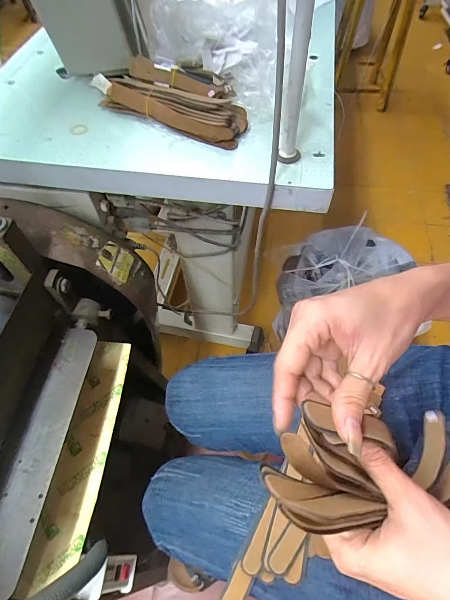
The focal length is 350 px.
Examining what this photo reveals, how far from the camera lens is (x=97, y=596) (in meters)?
0.460

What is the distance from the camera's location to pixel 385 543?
0.669 ft

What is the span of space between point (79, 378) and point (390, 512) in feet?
1.237

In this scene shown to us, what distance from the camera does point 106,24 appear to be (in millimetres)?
451

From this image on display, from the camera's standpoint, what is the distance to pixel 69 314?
1.598ft

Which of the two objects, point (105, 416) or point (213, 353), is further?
point (213, 353)

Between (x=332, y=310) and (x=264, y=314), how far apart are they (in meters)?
0.895

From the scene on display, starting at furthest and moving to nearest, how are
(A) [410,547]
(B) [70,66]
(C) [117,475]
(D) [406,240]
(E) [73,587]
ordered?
(D) [406,240], (C) [117,475], (B) [70,66], (E) [73,587], (A) [410,547]

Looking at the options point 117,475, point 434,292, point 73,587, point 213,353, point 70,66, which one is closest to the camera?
point 434,292

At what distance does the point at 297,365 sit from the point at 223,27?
1.755 feet

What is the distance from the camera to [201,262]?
2.379 ft

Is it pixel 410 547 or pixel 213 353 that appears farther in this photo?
pixel 213 353

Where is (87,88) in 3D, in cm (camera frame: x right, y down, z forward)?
(-20.0, -30.9, 50.8)

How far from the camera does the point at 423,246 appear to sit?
1355mm

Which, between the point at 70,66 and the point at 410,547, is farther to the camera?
the point at 70,66

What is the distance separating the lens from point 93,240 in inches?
18.49

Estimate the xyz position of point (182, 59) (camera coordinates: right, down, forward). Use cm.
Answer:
(-6.1, -34.1, 49.5)

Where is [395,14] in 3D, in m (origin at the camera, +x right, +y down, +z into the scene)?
(0.973, -1.629, 1.987)

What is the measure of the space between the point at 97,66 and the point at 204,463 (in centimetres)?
56.3

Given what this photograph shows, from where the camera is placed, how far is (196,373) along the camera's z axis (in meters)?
0.478

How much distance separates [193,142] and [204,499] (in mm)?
429

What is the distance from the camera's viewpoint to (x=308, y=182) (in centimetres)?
39.6

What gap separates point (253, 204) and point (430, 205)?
1283 millimetres
